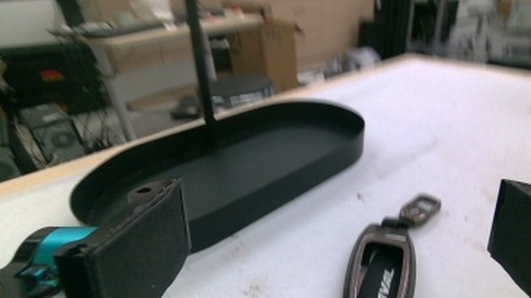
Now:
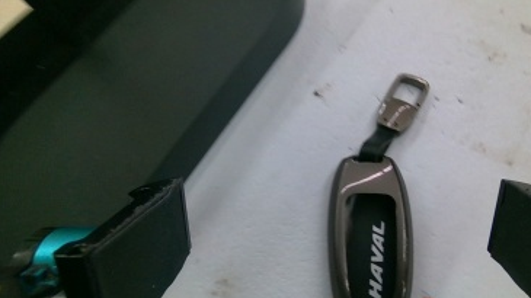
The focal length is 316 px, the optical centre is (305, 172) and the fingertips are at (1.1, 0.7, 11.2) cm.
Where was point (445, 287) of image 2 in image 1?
out of view
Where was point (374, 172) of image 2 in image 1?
[391, 232]
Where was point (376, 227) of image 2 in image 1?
[387, 271]
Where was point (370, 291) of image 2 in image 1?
out of view
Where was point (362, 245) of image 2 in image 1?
[374, 281]
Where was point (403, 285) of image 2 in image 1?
out of view
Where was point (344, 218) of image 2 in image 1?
[361, 258]
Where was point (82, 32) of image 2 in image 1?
[219, 143]
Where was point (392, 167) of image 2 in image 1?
[405, 236]
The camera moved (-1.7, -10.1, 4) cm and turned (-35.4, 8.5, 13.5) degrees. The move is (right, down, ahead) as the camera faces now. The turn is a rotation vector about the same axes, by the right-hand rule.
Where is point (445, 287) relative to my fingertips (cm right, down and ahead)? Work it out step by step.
Same point in image 1: out of view, so can't triangulate
Depth ~ 15.5 cm
Right of the camera = (x - centre x) * depth / focal length = (445 - 305) * 15.5 / 316 = 6.9 cm
Down from the camera = (y - centre y) * depth / focal length = (287 - 172) * 15.5 / 316 = 5.6 cm
Offset = (right, down, depth) - fingertips = (6.9, 5.6, 15.5) - (1.1, 0.7, 11.2) = (5.8, 4.9, 4.3) cm
Between the fingers? no
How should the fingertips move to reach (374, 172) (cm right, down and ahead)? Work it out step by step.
Same point in image 1: (391, 232)
Lens distortion: small
With the camera's turn undone = (391, 232) rotated by (35.4, -8.5, -13.5) degrees = (335, 11)
Shift in y = 11 - 172 = -161 px
Pixels from centre = 11 - 172 = -161 px
Depth = (focal length * move down - pixels from centre * move ahead) / shift = (316 * (-10.1) - (-161) * 4) / (-161) = (-3191.6 - (-644)) / (-161) = -2547.6 / (-161) = 15.8 cm
Right of the camera = (x - centre x) * depth / focal length = (374 - 305) * 15.8 / 316 = 3.5 cm
Down from the camera = (y - centre y) * depth / focal length = (172 - 172) * 15.8 / 316 = 0.0 cm
Offset = (right, down, depth) - fingertips = (3.5, 0.0, 15.8) - (1.1, 0.7, 11.2) = (2.4, -0.7, 4.6) cm
Between the fingers? no
